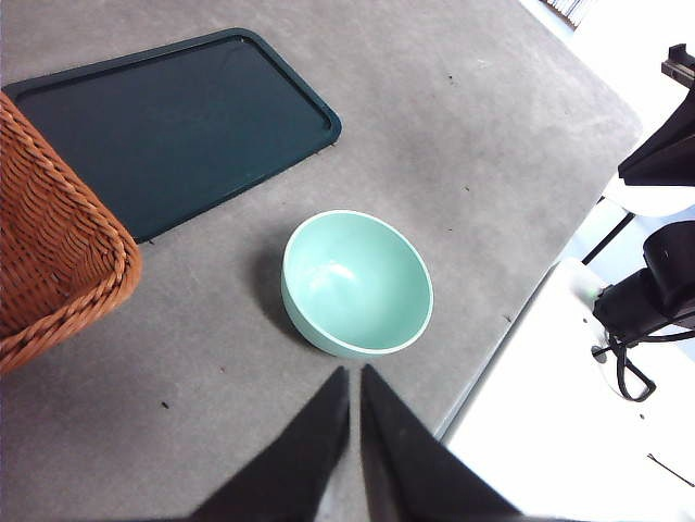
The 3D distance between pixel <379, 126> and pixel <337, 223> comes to 0.204m.
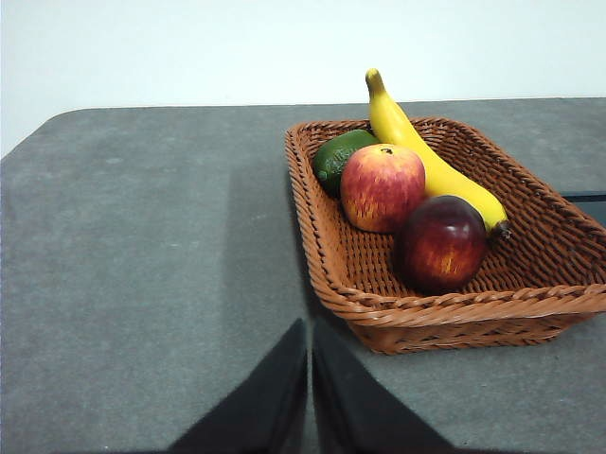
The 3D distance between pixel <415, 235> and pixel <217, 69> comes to 0.517m.
